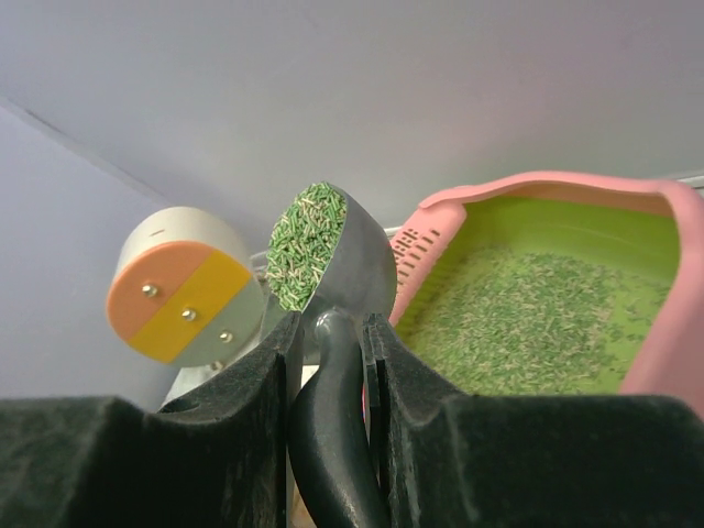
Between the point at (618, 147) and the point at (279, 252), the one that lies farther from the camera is the point at (618, 147).
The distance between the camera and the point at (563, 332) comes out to 42.1 cm.
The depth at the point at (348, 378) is 12.0 cm.
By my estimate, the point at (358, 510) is 8.8 cm from the camera.
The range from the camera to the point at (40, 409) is 3.4 cm.
